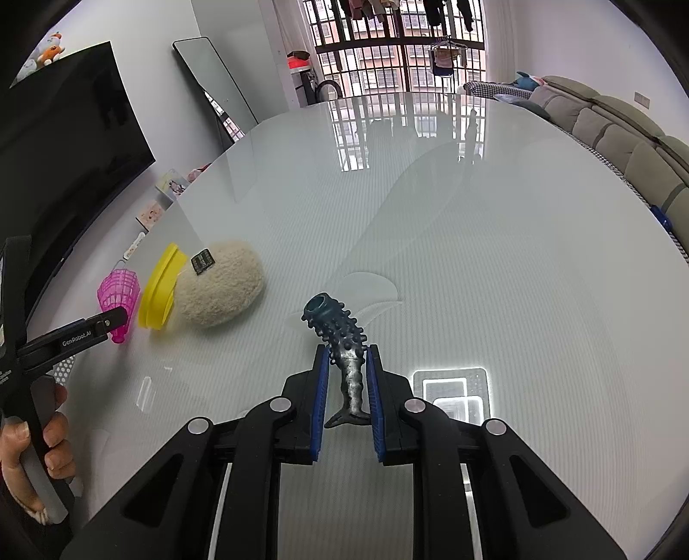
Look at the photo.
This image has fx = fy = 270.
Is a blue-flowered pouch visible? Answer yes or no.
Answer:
No
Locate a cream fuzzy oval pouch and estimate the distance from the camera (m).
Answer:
(x=219, y=286), 0.158 m
